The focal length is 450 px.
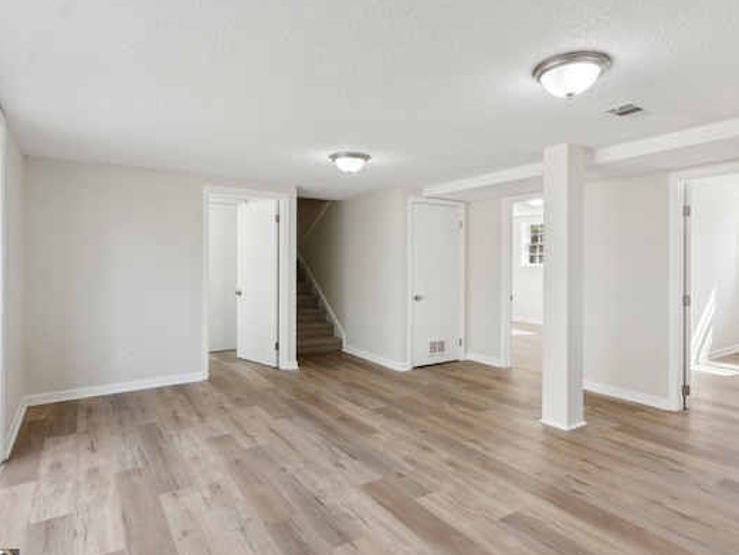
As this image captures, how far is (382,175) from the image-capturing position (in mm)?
4776

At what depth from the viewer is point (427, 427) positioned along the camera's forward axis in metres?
3.48

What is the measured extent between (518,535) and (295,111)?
2648mm

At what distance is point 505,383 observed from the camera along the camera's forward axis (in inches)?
187

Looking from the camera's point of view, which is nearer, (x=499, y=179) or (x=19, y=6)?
(x=19, y=6)

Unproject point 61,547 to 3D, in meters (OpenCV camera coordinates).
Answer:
(-1.36, 1.20, 2.03)

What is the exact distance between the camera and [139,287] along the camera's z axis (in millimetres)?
4602

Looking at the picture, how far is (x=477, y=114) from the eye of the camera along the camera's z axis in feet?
9.34

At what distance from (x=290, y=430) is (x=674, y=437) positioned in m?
2.85

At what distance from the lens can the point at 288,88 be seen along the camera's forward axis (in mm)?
2476

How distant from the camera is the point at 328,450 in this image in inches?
120

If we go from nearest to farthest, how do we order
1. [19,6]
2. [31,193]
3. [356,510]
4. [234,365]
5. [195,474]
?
1. [19,6]
2. [356,510]
3. [195,474]
4. [31,193]
5. [234,365]

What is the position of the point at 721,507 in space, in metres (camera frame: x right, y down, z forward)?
(1.83, 1.19, 2.27)

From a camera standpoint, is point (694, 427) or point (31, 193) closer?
point (694, 427)

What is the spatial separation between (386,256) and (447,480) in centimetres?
342

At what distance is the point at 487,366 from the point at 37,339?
474 cm

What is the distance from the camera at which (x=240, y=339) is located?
6.09 meters

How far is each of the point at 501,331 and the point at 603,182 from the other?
208cm

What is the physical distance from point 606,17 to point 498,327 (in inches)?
165

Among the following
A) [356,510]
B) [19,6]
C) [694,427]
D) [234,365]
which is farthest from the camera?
[234,365]

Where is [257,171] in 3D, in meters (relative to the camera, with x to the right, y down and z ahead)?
(-1.15, -1.10, 4.63)

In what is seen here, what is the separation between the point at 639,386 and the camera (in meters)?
4.10

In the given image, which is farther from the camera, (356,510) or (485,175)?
(485,175)
